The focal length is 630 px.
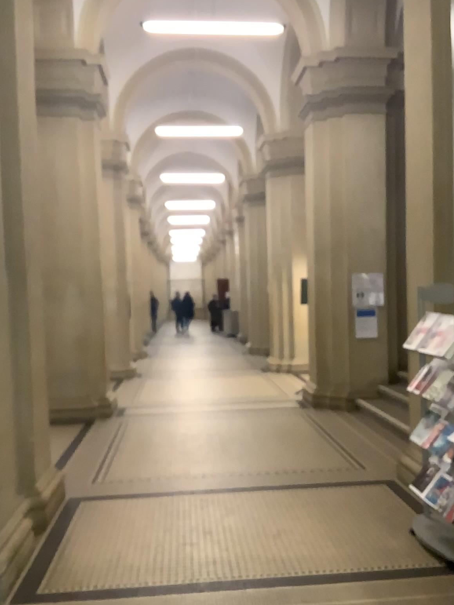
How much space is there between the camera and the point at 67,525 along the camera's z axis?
4.26m

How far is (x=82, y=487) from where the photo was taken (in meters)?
4.97

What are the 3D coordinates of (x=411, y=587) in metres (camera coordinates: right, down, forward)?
(0.97, 1.49, 3.26)

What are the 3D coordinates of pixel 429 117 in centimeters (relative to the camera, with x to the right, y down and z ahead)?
(149, -136, 469)

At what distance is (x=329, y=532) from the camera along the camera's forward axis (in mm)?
4031

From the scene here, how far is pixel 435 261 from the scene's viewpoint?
4.64 m

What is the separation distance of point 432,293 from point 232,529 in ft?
6.66

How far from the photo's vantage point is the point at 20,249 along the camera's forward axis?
4.30 metres

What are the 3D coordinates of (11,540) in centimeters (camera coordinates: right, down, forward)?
(-121, 134, 355)

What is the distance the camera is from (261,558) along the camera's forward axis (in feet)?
12.0

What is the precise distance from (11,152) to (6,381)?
1542mm

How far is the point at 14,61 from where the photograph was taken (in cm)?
443

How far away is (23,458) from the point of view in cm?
436

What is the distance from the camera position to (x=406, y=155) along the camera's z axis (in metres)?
4.95

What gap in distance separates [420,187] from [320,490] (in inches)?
95.5
